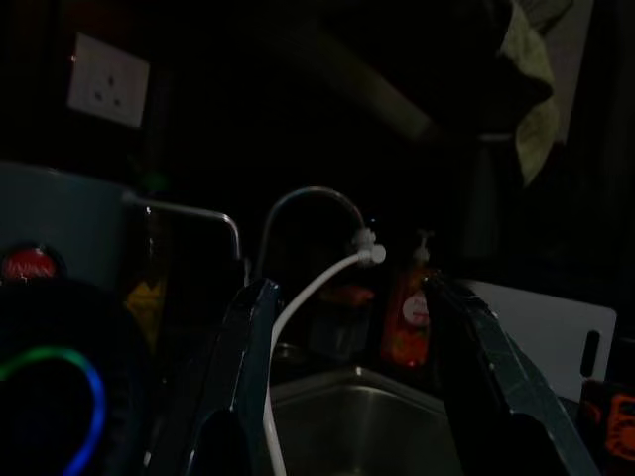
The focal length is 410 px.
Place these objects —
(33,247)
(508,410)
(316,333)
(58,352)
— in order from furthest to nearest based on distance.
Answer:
(316,333) > (33,247) > (58,352) > (508,410)

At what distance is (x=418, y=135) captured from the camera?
2.547 ft

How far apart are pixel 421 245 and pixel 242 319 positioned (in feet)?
2.42

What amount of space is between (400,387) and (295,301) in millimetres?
268

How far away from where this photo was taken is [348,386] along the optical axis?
2.080 feet

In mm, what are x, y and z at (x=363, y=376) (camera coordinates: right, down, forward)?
(68, 234, 670)

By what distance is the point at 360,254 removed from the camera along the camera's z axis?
1.981 feet

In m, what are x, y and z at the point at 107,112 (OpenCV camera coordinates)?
(-0.266, -0.152, 0.497)

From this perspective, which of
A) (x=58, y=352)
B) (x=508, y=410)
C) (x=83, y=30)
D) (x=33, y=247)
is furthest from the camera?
(x=83, y=30)

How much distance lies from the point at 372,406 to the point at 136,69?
586 mm

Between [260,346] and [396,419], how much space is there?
1.984ft

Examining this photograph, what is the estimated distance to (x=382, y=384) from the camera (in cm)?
65.1

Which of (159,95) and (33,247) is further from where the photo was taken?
(159,95)

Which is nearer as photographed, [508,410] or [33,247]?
[508,410]

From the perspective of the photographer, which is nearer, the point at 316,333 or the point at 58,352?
the point at 58,352

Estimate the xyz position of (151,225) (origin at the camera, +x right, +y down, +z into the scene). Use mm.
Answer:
(-202, -12, 477)

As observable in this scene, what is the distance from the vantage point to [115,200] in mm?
394

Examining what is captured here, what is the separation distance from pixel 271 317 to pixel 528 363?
5.4cm

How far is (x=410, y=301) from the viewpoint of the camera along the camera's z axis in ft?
2.50

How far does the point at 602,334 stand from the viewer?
698 mm

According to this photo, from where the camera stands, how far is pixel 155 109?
1.772 ft

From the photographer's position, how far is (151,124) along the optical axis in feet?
1.77

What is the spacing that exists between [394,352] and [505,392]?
742 millimetres
